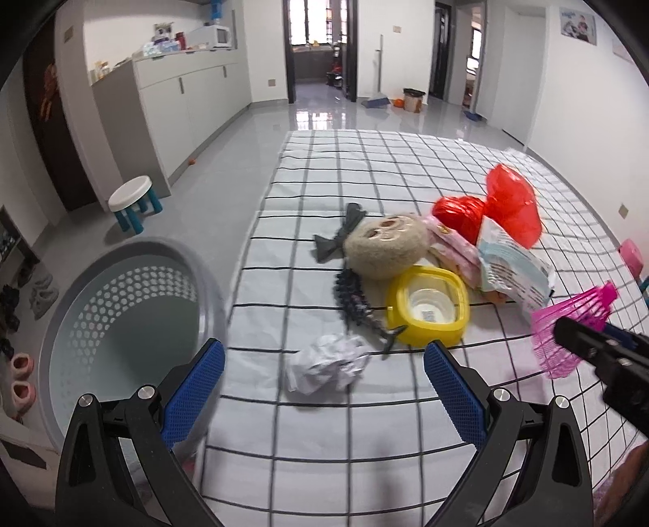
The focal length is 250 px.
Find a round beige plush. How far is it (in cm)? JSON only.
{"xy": [381, 247], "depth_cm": 18.5}
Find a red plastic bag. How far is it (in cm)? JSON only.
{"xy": [510, 205], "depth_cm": 19.9}
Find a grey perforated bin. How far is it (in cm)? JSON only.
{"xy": [140, 311], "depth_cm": 27.9}
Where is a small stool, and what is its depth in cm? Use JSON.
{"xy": [134, 191], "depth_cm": 86.9}
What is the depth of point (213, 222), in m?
0.997
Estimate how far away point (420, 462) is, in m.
0.116
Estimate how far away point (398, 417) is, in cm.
13.9
